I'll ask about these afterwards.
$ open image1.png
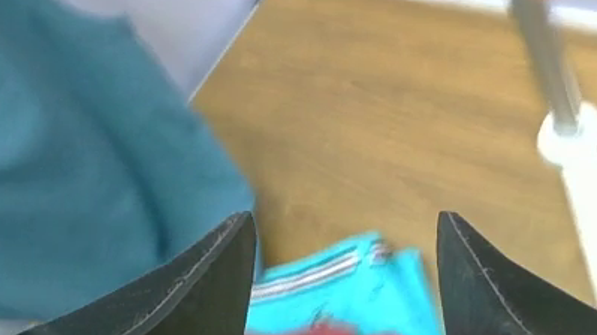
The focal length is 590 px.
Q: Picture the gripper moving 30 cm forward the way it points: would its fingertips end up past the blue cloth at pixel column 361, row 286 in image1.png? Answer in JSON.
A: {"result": true}
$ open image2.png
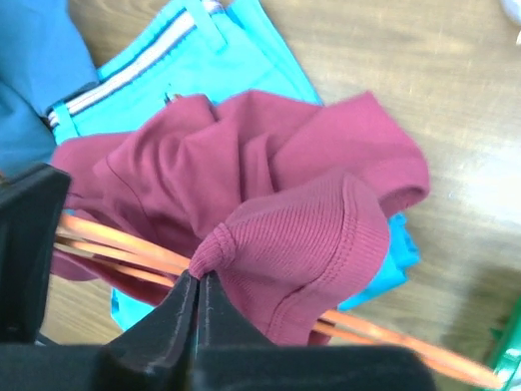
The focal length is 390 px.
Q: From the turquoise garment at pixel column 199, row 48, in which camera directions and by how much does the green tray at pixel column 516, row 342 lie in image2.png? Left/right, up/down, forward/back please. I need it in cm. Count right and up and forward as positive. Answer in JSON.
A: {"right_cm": 19.2, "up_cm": -21.4, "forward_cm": -8.8}
